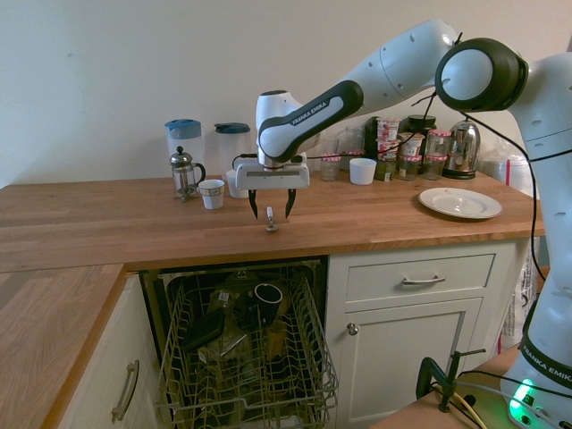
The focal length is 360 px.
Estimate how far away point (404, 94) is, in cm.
65.7
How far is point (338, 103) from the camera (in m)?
0.68
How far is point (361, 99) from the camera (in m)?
0.67
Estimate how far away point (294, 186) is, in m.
0.97
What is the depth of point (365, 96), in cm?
66.5
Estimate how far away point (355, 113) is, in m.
0.69
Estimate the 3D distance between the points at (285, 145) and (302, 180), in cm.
22.5
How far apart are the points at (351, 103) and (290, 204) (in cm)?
40.3
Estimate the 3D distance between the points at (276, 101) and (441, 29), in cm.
37.6
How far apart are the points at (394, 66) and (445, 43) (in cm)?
8.4
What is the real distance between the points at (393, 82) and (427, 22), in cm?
10.4
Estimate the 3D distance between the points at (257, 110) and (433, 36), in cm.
42.0
